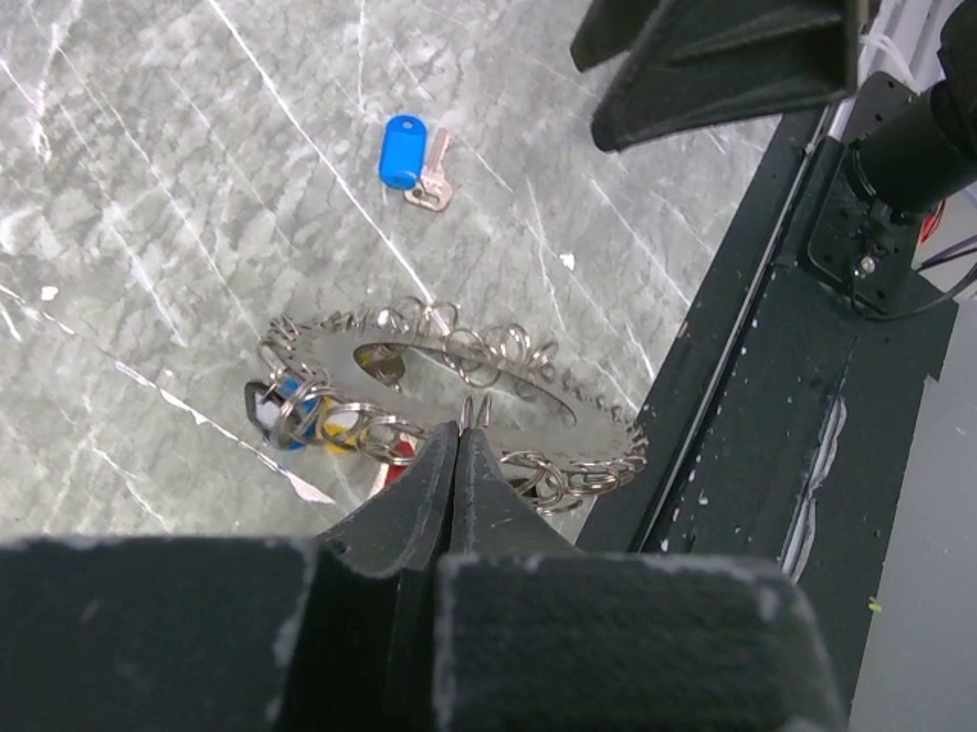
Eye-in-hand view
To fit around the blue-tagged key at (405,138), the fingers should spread 0.9 inches.
